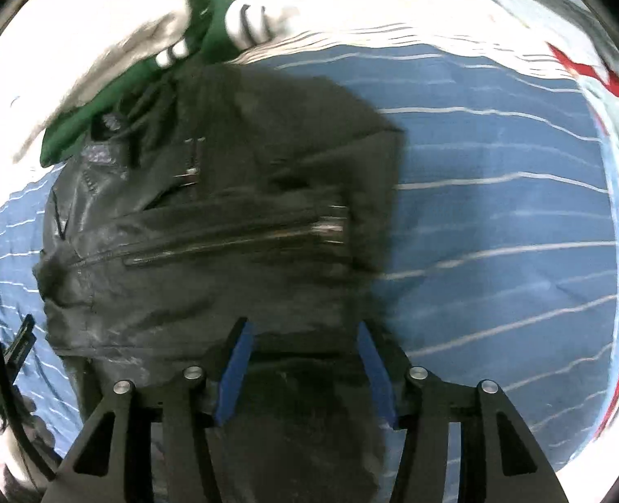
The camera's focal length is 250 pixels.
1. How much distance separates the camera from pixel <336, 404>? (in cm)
That's 14 cm.
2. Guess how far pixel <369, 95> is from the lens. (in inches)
6 in or so.
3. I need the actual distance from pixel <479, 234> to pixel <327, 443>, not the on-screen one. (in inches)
Just about 7 in.
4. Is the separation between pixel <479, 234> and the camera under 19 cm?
yes
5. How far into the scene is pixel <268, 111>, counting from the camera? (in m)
Maybe 0.15 m.
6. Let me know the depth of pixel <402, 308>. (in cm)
15 cm, roughly.
